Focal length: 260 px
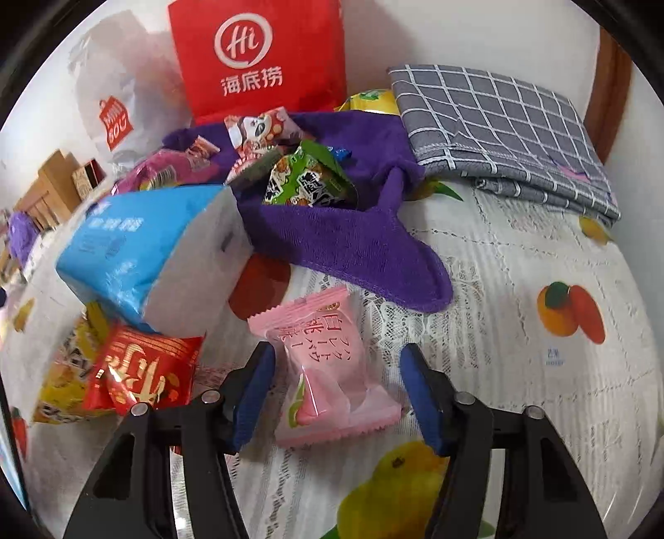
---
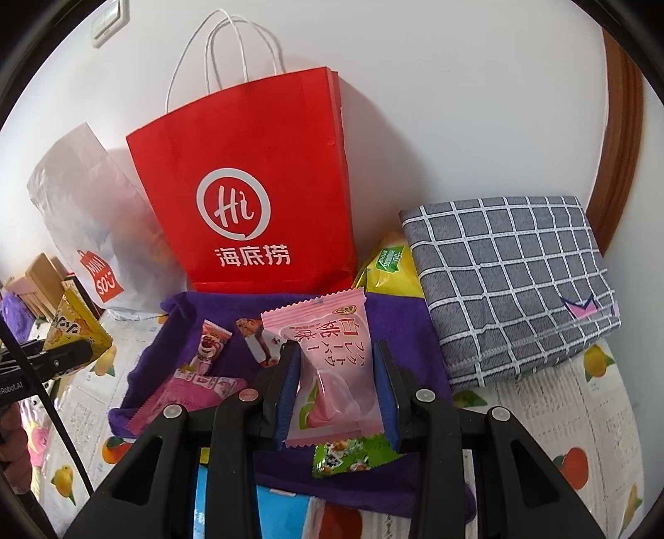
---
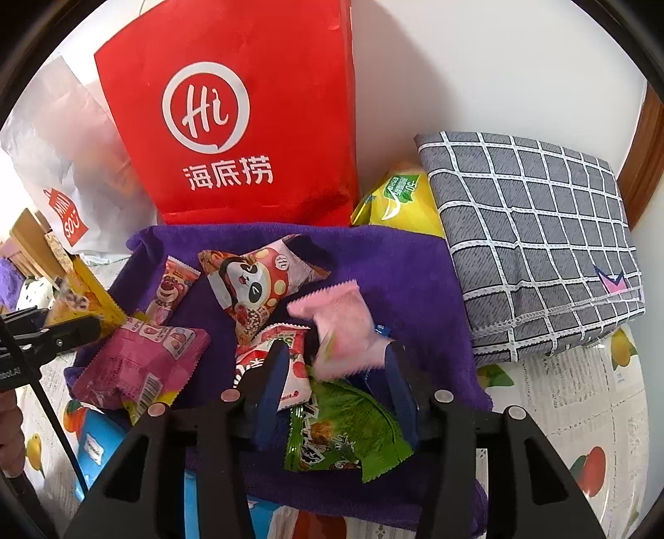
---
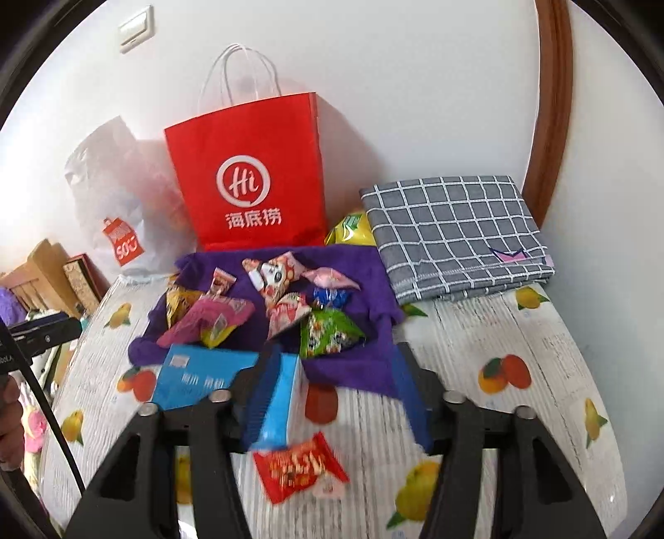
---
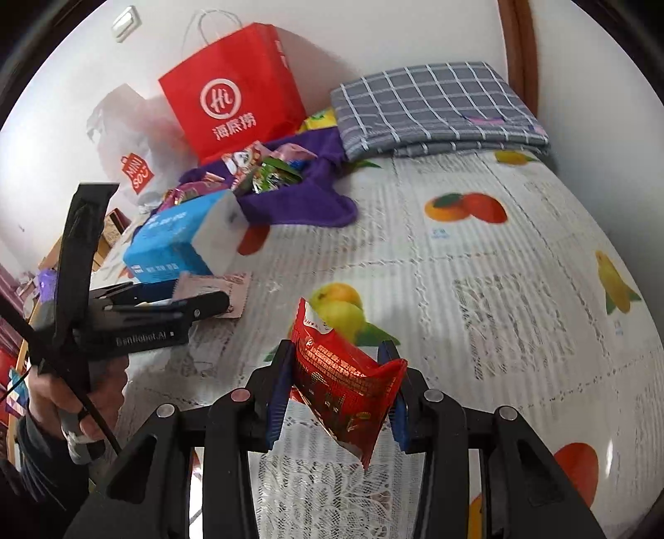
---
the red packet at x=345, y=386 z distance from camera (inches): 3.4
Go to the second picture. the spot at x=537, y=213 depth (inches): 11.0
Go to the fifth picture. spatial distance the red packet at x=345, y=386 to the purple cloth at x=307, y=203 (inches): 7.8
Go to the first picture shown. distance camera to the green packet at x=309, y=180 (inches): 6.1
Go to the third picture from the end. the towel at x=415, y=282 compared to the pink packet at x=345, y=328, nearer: pink packet
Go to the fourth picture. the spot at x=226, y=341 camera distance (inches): 12.2
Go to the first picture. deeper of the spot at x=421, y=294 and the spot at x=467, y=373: spot at x=421, y=294
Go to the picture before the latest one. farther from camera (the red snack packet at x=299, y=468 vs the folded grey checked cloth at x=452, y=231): folded grey checked cloth
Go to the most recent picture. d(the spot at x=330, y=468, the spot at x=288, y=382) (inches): 2.6
